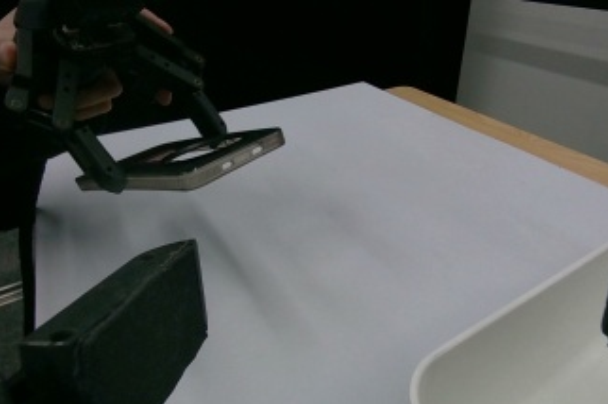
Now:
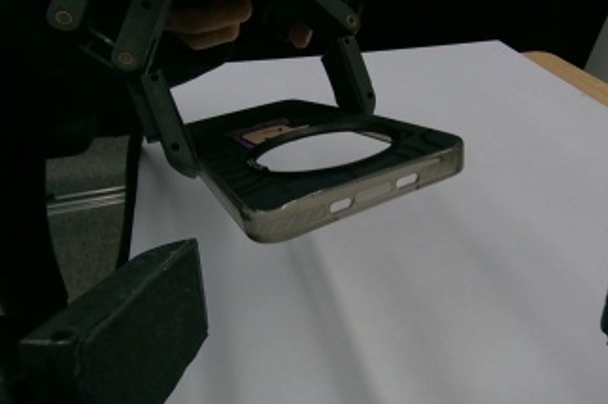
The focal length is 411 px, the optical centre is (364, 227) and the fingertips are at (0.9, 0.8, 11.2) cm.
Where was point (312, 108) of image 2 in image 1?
[185, 141]
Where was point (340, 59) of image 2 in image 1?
[198, 106]
